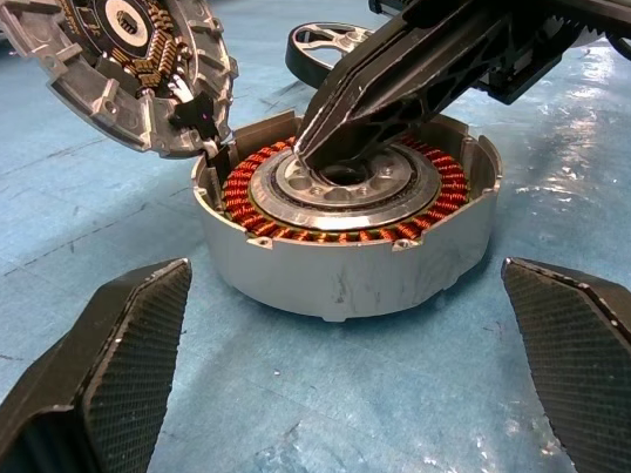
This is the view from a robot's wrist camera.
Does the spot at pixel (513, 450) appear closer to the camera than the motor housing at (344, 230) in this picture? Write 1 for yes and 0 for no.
1
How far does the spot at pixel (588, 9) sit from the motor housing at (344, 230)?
The distance is about 8.3 cm.
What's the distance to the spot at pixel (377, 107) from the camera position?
That's 13.6 cm.
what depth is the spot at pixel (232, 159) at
Around 17.0 cm.
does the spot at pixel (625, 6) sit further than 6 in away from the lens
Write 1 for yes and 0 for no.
0
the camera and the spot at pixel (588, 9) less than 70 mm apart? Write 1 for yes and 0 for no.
0
